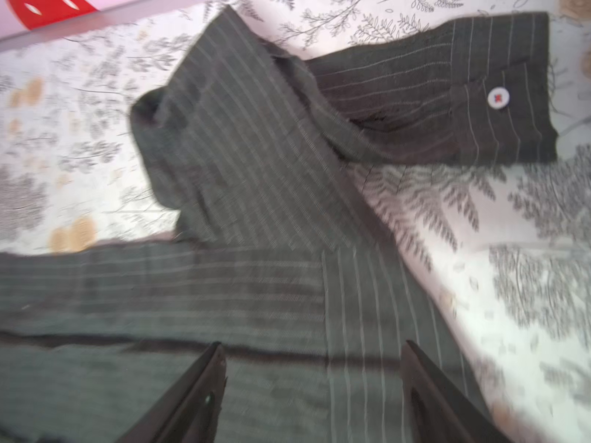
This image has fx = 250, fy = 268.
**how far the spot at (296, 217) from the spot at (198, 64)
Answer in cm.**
about 15.8cm

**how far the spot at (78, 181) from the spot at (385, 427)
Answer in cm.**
about 38.0cm

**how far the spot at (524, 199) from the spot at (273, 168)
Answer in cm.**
about 17.1cm

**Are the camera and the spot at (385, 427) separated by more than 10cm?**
yes

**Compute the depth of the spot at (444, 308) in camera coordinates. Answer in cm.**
about 15.4cm

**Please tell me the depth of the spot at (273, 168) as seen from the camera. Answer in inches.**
about 8.0in

